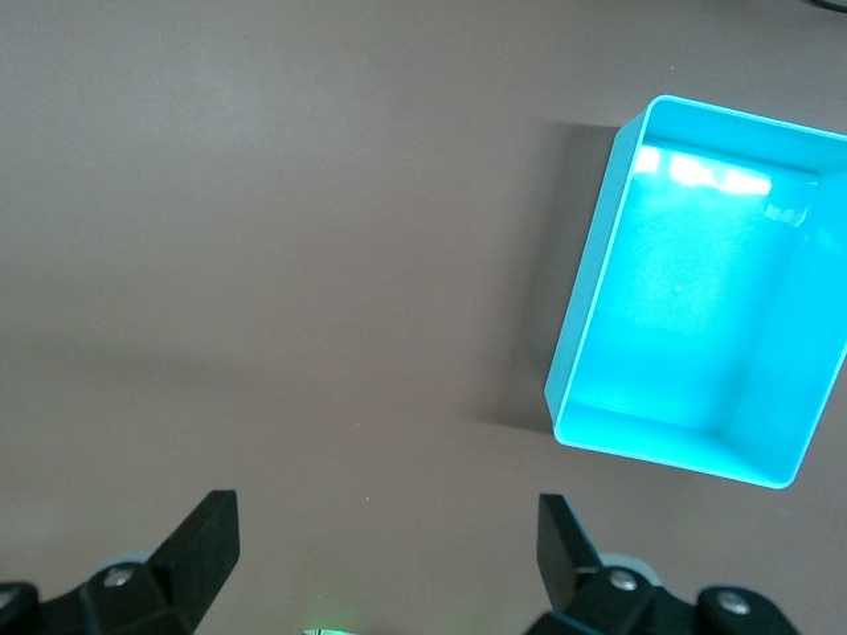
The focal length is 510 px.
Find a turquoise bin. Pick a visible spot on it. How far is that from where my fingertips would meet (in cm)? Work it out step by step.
Where the fingertips would meet: at (392, 506), depth ≈ 16.4 cm
Turquoise bin: at (698, 357), depth ≈ 56.8 cm
Forward = object depth - fingertip depth = 56.8 - 16.4 = 40.4 cm
Right of the fingertips ≈ 31.4 cm
Down from the fingertips ≈ -1.7 cm
Straight-line distance = √(forward² + right² + down²) = √(40.4² + 31.4² + (-1.7)²) = 51.2 cm
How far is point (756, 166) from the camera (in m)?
0.52
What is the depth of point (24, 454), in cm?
61.1
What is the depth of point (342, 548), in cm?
63.1
